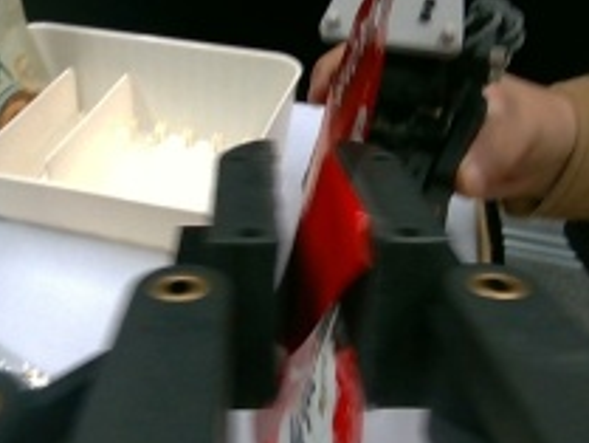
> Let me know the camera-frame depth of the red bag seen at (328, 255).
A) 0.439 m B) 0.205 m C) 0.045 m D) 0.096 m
D)
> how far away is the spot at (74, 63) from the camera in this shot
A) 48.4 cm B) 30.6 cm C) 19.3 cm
A)
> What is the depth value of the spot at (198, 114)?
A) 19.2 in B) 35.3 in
A)
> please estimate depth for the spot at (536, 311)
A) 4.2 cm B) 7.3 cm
B)
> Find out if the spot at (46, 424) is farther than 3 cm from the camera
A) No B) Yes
B)
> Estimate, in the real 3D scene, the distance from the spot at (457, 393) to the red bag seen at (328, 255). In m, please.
0.030 m
